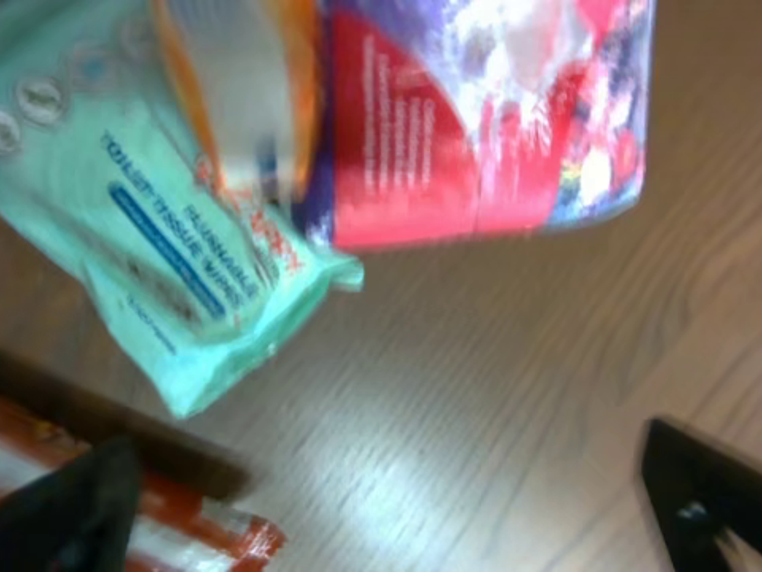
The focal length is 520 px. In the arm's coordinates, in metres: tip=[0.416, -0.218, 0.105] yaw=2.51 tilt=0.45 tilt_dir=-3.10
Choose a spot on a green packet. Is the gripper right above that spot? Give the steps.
Green packet: pixel (35, 97)
Spot straight below the gripper: (285, 348)
Gap right in the picture ≈ -0.067 m
Gap up in the picture ≈ 0.076 m
Picture right, in the arm's axes = (cos(yaw), sin(yaw)) = (cos(2.51), sin(2.51)) = (-0.807, 0.590)
Picture up, in the arm's axes = (-sin(yaw), cos(yaw)) = (-0.590, -0.807)
Move = gap right × picture right + gap up × picture up = -0.067 × (-0.807, 0.590) + 0.076 × (-0.590, -0.807) = (0.009, -0.101) m
Target = tip + move = (0.416, -0.218) + (0.009, -0.101) = (0.425, -0.319) m
Distance to move = √(0.009² + (-0.101)²) = 0.101 m
Lined up (within 0.02 m)? 0.101 ≥ 0.02, so no
